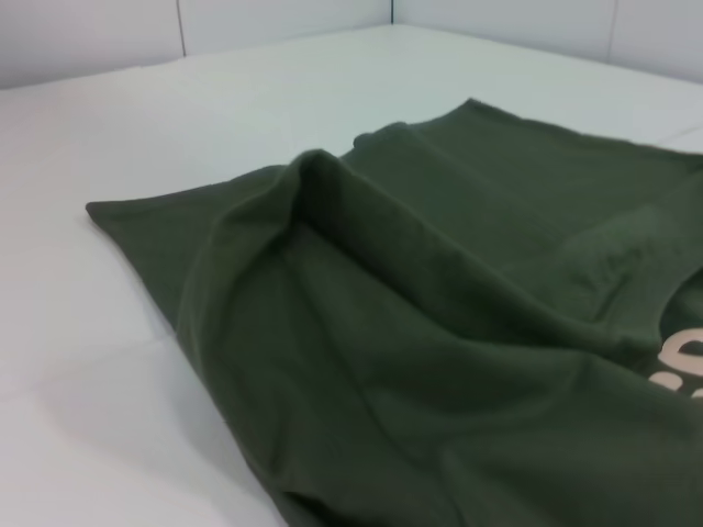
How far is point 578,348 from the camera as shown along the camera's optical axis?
31.9 cm

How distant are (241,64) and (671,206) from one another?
0.587m

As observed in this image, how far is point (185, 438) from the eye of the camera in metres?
0.285

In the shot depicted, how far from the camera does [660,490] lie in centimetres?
25.2

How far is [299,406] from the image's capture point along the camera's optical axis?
29.1cm

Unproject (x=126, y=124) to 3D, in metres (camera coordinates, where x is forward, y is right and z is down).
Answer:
(0.664, -0.214, -0.142)

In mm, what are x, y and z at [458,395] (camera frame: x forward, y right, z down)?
(294, 50, 56)

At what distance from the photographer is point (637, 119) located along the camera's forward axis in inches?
26.37

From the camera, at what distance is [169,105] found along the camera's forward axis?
71.8cm

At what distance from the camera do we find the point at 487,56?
91.3cm

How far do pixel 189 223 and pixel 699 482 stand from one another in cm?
33.7

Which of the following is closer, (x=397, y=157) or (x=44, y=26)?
(x=397, y=157)

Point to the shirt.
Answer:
(438, 329)

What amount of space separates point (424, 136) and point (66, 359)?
1.282ft

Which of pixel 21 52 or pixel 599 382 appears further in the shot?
pixel 21 52

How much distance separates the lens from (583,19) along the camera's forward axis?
2.912ft

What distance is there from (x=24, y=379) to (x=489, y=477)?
218 millimetres

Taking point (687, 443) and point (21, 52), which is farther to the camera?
point (21, 52)
